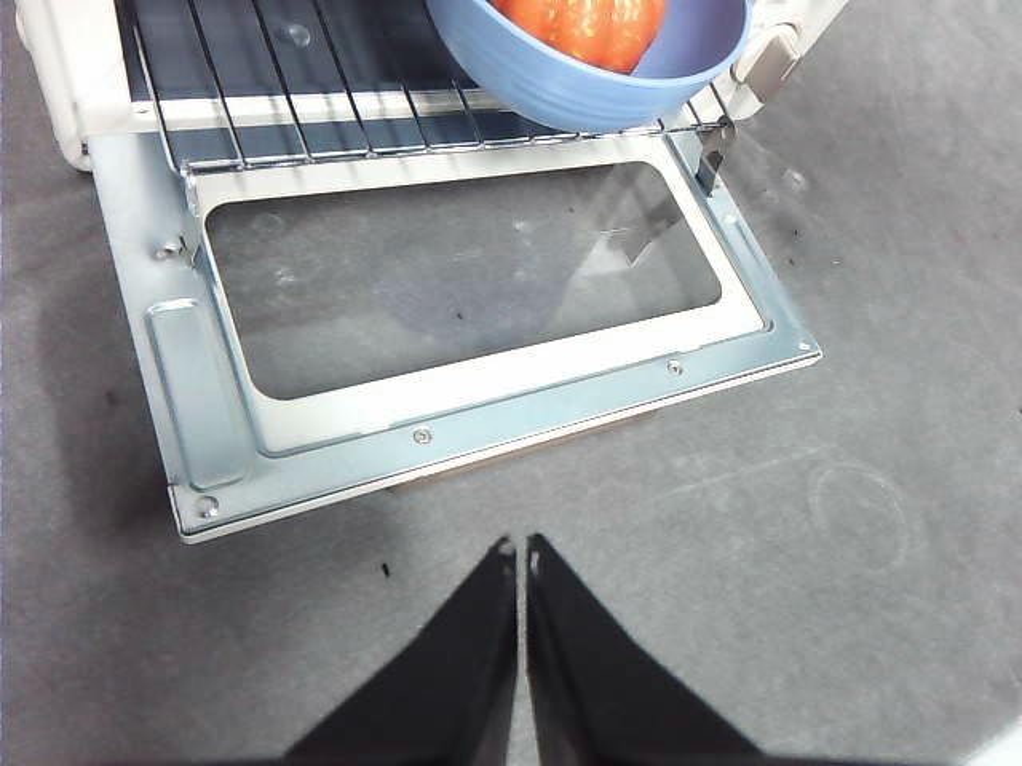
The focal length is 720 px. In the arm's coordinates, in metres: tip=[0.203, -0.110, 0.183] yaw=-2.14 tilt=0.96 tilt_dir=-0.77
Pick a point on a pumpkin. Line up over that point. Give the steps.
Pumpkin: at (583, 24)
Where the gripper would land: (395, 714)
Offset right in the picture ≈ 0.031 m
Offset up in the picture ≈ 0.216 m
Picture right, in the arm's axes = (cos(yaw), sin(yaw)) = (cos(-2.14), sin(-2.14)) = (-0.539, -0.842)
Picture up, in the arm's axes = (-sin(yaw), cos(yaw)) = (0.842, -0.539)
Move = offset right * picture right + offset up * picture up = 0.031 * (-0.539, -0.842) + 0.216 * (0.842, -0.539) = (0.165, -0.143) m
Target = tip + move = (0.203, -0.110) + (0.165, -0.143) = (0.368, -0.253) m
Distance to move = sqrt(0.165^2 + (-0.143)^2) = 0.218 m
Already lined up (within 0.02 m)? 0.218 >= 0.02, so no
